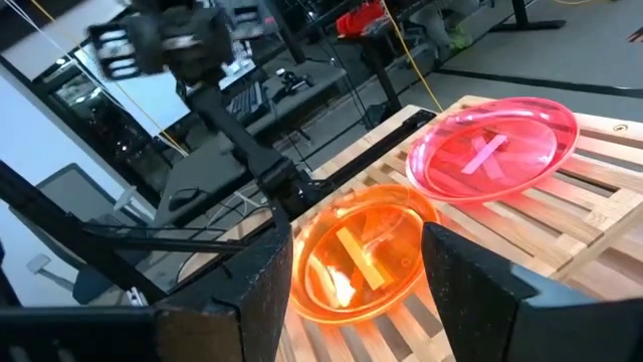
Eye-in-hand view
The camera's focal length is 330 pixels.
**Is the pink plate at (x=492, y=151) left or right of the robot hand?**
Right

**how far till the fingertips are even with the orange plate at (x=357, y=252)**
Around 17.5 cm

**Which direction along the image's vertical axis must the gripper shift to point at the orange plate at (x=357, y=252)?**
Down

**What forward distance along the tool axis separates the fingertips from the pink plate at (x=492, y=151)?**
Around 22.2 cm

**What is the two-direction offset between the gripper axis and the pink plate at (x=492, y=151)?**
Right by 15.5 cm, down by 3.2 cm

